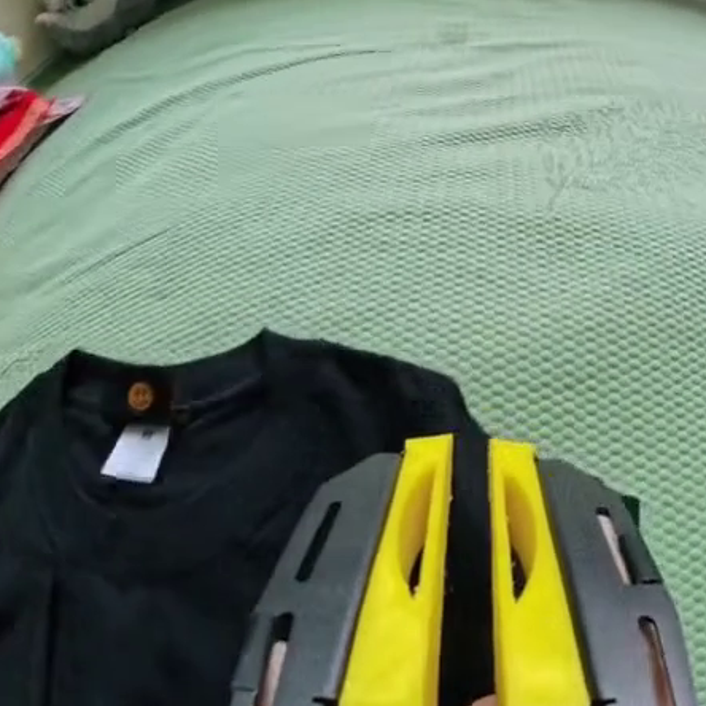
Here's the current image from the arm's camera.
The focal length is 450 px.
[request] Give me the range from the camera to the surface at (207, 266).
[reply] 32.1 cm
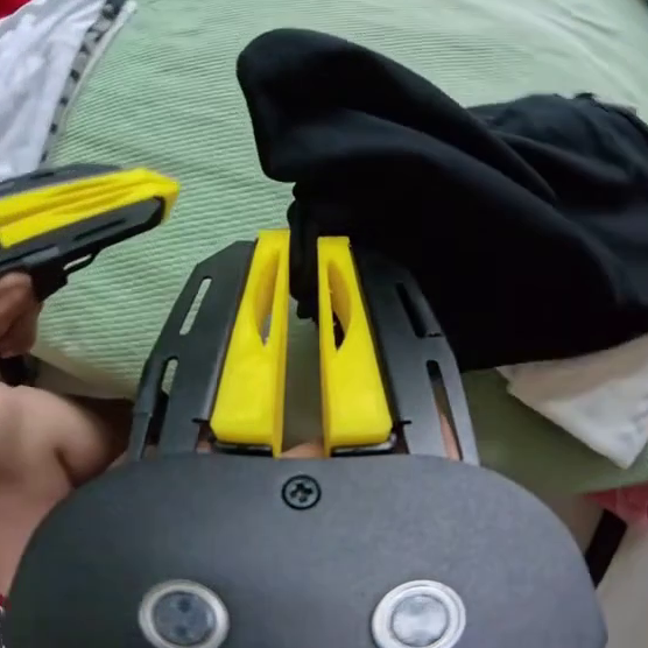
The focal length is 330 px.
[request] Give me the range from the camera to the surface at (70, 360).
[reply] 29.1 cm
